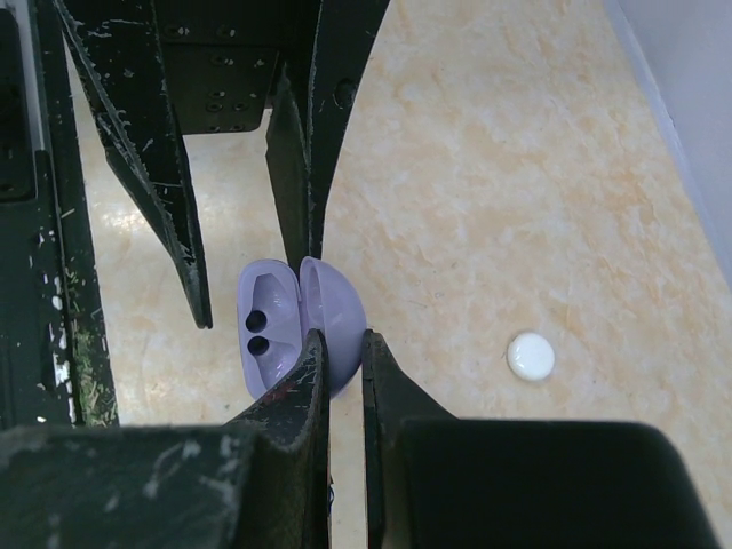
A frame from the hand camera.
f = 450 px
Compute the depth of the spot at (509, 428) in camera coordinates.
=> Roughly 1.3 inches from the viewpoint.
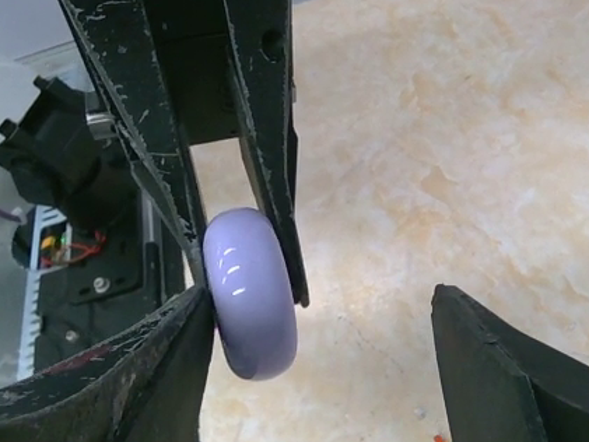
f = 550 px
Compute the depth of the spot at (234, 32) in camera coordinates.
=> Roughly 6.2 inches from the viewpoint.
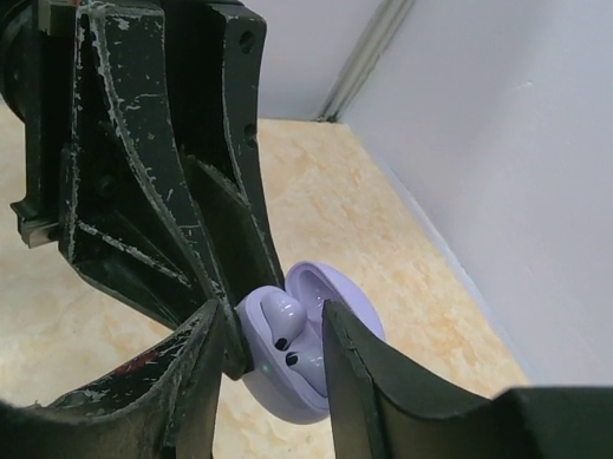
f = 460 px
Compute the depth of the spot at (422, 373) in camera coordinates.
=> Roughly 3.5 inches from the viewpoint.
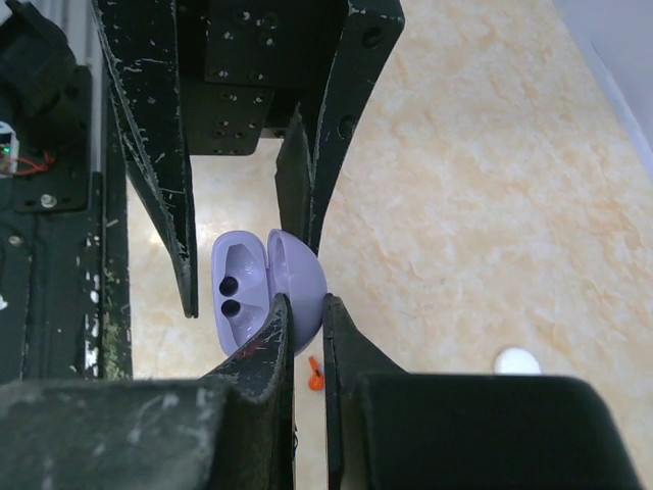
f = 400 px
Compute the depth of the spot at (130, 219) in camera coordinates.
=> Roughly 17.1 inches from the viewpoint.
